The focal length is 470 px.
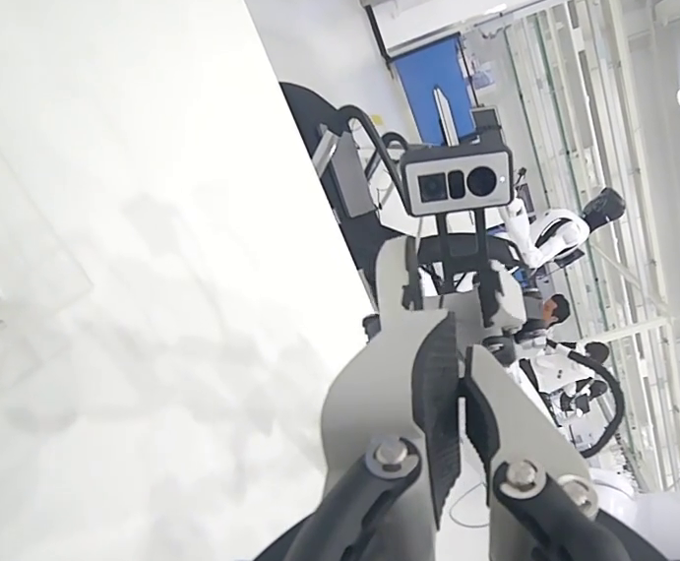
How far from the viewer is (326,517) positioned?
0.268 feet

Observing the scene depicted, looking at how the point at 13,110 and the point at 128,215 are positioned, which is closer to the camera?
the point at 13,110

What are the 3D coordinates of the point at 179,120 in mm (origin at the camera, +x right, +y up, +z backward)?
(-122, 123, -423)

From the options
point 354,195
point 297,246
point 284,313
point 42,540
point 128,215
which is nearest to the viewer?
point 42,540

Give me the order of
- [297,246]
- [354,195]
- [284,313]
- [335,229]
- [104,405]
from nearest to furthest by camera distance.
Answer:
1. [104,405]
2. [284,313]
3. [297,246]
4. [335,229]
5. [354,195]

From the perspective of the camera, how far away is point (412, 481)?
0.284 feet

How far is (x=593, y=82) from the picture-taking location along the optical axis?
205.69 inches

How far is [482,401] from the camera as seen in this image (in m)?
0.100

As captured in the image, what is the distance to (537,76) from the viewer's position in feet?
18.381

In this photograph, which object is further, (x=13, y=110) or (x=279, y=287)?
(x=279, y=287)

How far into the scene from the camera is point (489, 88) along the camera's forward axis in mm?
5898

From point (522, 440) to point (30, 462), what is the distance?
0.212 m

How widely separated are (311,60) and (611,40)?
3.811 meters

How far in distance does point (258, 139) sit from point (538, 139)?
234.10 inches

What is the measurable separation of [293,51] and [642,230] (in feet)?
14.841

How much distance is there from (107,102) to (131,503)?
248 millimetres

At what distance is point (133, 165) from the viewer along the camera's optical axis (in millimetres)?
351

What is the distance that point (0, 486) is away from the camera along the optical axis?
0.202 metres

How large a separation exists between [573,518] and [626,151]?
6323 millimetres

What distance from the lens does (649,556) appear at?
0.207ft

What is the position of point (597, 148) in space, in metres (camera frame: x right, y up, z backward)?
(3.050, 1.644, -5.364)

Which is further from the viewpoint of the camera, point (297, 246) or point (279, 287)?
point (297, 246)

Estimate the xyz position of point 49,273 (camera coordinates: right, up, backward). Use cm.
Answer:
(-13.8, 0.2, -26.3)
